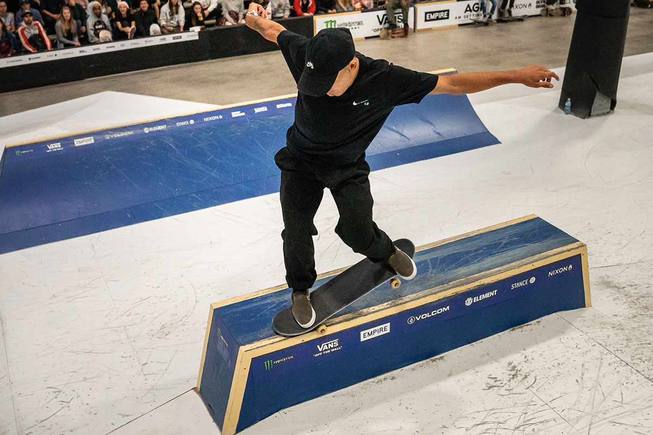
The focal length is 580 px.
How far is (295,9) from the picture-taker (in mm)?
13436

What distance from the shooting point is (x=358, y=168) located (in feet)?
10.2

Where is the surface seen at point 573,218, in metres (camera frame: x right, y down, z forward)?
(2.40, 0.01, 5.63)

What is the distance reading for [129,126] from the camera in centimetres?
693

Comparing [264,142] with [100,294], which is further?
[264,142]

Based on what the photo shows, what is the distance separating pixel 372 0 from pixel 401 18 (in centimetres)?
122

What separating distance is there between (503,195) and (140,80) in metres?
7.92

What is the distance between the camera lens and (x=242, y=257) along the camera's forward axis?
17.2 feet

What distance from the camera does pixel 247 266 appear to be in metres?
5.10

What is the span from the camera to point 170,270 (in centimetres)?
510

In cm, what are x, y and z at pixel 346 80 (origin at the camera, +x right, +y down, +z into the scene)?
(10, -68, 286)

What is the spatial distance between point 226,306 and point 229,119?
404 cm

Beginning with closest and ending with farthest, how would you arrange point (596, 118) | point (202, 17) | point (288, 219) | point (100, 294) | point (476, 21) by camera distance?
point (288, 219) < point (100, 294) < point (596, 118) < point (202, 17) < point (476, 21)

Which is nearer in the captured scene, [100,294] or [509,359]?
[509,359]

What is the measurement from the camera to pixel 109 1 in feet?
40.1

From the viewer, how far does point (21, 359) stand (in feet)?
13.4

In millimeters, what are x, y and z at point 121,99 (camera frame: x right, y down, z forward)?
(-3578, -2063, 10120)

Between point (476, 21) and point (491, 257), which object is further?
point (476, 21)

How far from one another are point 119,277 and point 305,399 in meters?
2.29

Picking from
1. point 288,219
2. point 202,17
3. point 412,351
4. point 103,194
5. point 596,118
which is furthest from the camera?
point 202,17

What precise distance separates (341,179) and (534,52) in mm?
10259

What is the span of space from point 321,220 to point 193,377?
2.39 metres

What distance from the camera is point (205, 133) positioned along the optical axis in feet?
23.0
